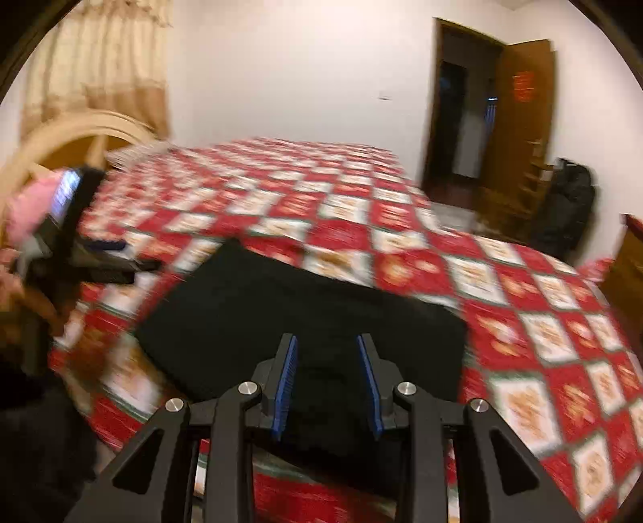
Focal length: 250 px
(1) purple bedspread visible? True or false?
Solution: False.
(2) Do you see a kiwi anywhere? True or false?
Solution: False.
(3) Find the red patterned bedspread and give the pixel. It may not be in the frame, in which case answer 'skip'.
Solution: (523, 282)
